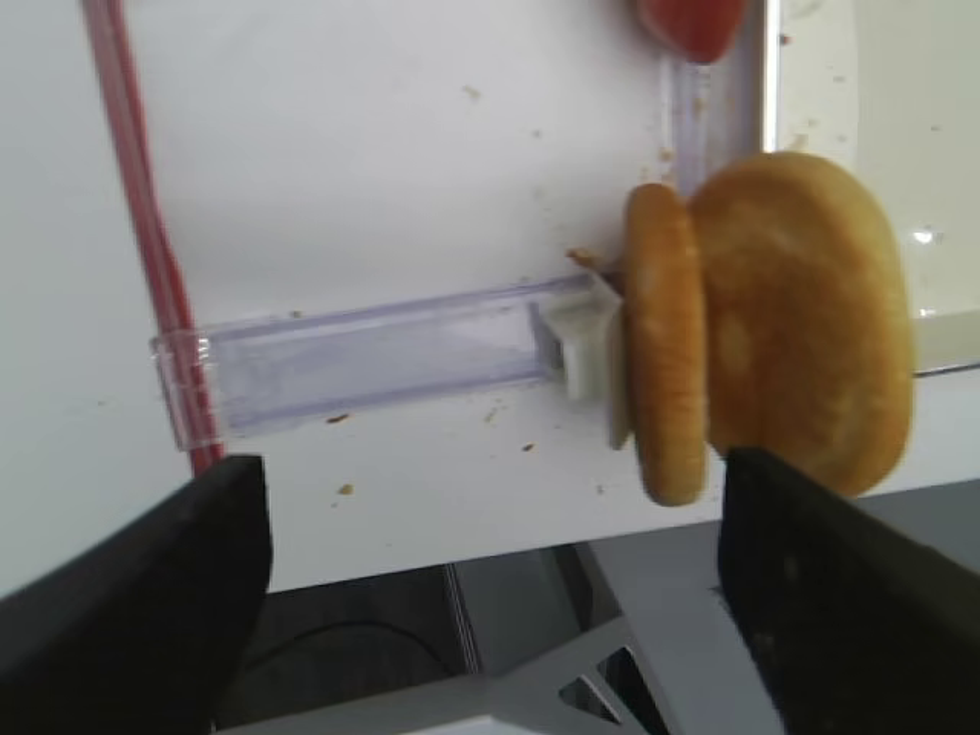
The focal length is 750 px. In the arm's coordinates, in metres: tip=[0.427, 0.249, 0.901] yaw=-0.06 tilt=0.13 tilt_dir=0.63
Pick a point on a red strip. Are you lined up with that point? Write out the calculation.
Red strip: at (111, 52)
Where the gripper would land: (449, 303)
Gap right in the image ≈ -0.095 m
Gap up in the image ≈ 0.076 m
Image right, in the arm's axes = (cos(yaw), sin(yaw)) = (cos(-0.06), sin(-0.06)) = (0.998, -0.060)
Image up, in the arm's axes = (-sin(yaw), cos(yaw)) = (0.060, 0.998)
Move = gap right × image right + gap up × image up = -0.095 × (0.998, -0.060) + 0.076 × (0.060, 0.998) = (-0.090, 0.082) m
Target = tip + move = (0.427, 0.249) + (-0.090, 0.082) = (0.337, 0.331) m
Length of the move = √((-0.090)² + 0.082²) = 0.122 m
Lined up (within 0.02 m)? 0.122 ≥ 0.02, so no
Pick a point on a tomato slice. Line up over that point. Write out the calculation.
Tomato slice: at (699, 29)
Where the gripper would land: (449, 303)
Gap right in the image ≈ 0.060 m
Gap up in the image ≈ 0.079 m
Image right, in the arm's axes = (cos(yaw), sin(yaw)) = (cos(-0.06), sin(-0.06)) = (0.998, -0.060)
Image up, in the arm's axes = (-sin(yaw), cos(yaw)) = (0.060, 0.998)
Move = gap right × image right + gap up × image up = 0.060 × (0.998, -0.060) + 0.079 × (0.060, 0.998) = (0.065, 0.075) m
Target = tip + move = (0.427, 0.249) + (0.065, 0.075) = (0.492, 0.324) m
Length of the move = √(0.065² + 0.075²) = 0.099 m
Lined up before the move (within 0.02 m)? 0.099 ≥ 0.02, so no
